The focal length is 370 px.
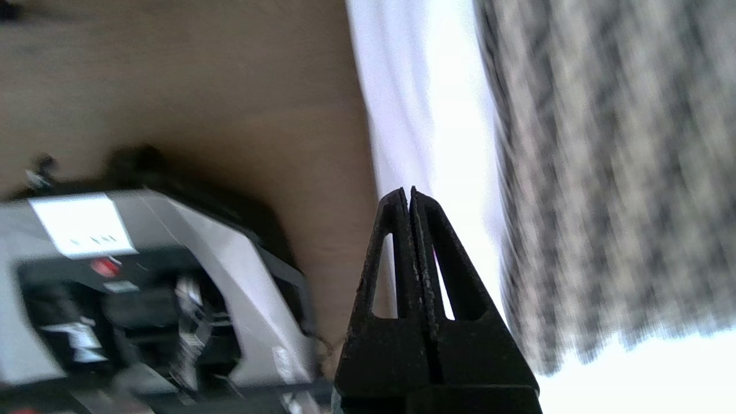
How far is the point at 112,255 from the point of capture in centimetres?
58.9

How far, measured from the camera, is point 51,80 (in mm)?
666

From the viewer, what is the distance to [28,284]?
0.61 m

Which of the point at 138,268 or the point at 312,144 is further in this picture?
the point at 312,144

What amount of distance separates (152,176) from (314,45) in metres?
0.36

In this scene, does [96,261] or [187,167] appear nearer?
[96,261]

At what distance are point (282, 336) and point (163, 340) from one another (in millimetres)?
241

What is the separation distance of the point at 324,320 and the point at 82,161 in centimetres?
68.7

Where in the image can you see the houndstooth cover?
[604,173]

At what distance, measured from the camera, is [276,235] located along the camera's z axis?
2.390 ft

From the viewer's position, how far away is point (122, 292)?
26.39 inches

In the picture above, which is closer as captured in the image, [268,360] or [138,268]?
[138,268]

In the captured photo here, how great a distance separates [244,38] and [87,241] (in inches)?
16.80

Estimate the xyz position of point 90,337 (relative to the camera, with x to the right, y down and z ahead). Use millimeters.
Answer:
(-534, 246, 706)

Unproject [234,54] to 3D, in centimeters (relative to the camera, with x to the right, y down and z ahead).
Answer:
(-24.6, -28.4, 67.9)

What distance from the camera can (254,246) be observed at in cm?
62.7

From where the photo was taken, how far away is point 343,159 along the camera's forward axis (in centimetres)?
80.3

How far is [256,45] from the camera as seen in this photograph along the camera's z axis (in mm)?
675
